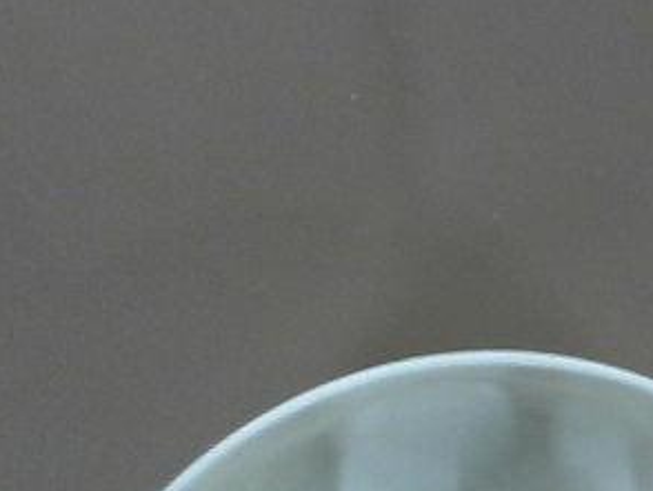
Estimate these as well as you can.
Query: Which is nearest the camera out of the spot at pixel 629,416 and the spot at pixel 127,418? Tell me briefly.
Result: Going with the spot at pixel 629,416.
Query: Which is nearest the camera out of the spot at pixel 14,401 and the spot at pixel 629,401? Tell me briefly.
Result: Going with the spot at pixel 629,401.
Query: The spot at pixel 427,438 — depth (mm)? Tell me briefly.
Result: 174 millimetres from the camera.
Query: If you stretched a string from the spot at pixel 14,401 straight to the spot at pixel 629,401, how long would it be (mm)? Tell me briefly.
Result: Looks like 107 millimetres.
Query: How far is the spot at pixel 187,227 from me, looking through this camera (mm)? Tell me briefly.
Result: About 189 millimetres from the camera.
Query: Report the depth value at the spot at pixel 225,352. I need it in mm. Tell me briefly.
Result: Depth: 189 millimetres.
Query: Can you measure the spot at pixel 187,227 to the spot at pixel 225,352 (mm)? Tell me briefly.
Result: It comes to 23 millimetres.
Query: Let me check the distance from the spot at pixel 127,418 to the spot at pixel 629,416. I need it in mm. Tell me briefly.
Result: 88 millimetres or so.
